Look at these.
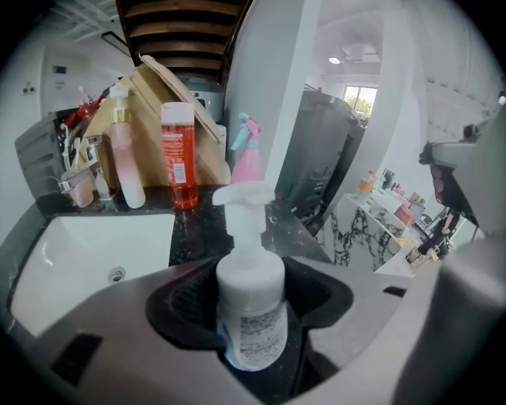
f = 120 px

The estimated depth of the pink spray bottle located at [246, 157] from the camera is twenty-eight centimetres.
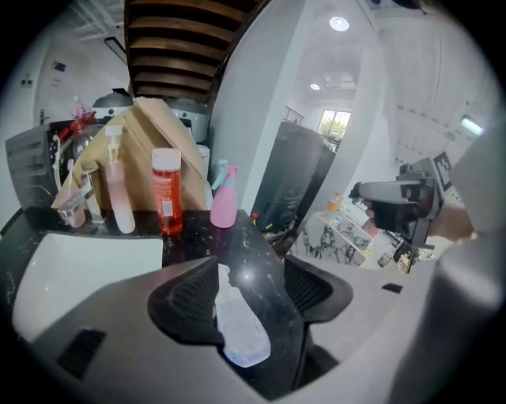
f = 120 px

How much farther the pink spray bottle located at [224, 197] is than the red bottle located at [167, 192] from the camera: eleven centimetres.
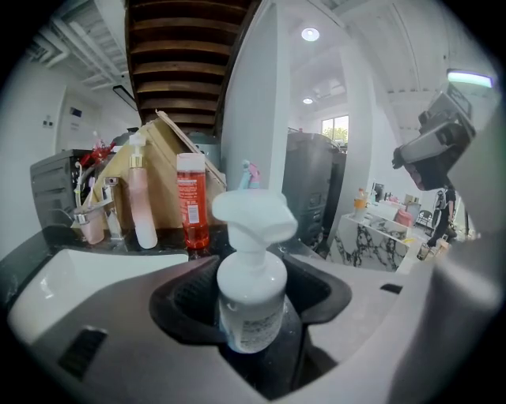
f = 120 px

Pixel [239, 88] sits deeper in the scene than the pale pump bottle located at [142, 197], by ninety centimetres.
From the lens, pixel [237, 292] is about six centimetres away.
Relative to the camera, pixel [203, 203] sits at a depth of twenty-five centimetres.
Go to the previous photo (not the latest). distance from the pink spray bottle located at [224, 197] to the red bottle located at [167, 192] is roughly fifteen centimetres
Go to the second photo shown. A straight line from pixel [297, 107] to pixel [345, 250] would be two hundred ninety centimetres long.
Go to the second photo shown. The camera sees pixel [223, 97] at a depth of one hundred twenty-nine centimetres.
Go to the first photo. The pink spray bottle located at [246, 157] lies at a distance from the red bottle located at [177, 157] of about fifteen centimetres.
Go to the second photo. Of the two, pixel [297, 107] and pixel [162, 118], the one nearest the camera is pixel [162, 118].
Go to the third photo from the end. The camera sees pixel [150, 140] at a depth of twenty-two centimetres.
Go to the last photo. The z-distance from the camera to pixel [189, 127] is one hundred eighty-two centimetres.
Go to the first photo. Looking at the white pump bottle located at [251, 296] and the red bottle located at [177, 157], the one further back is the red bottle.
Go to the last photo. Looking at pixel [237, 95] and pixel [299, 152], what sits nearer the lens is pixel [299, 152].
